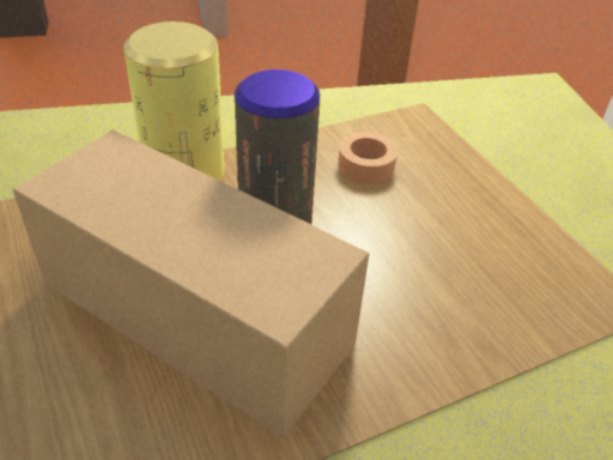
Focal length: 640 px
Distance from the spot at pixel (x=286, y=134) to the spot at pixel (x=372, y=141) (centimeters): 19cm
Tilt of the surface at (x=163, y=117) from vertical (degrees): 0 degrees
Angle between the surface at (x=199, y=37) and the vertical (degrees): 90 degrees
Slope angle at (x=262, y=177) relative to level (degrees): 90 degrees
